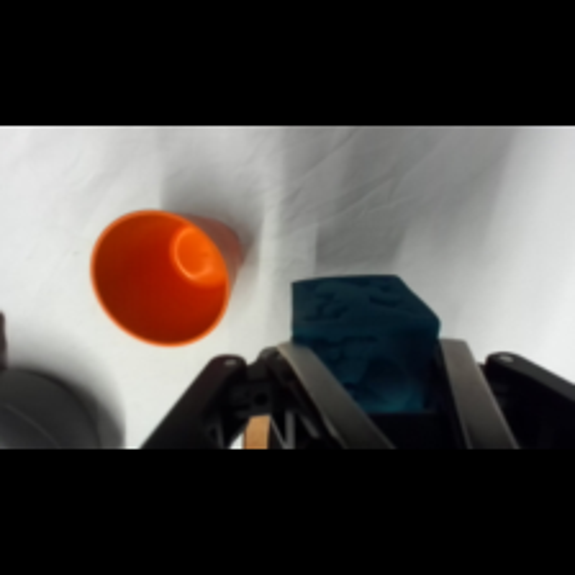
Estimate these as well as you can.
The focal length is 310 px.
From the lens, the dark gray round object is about 23.5 centimeters away.
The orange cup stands 8.1 centimeters high.
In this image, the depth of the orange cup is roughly 23.2 centimeters.
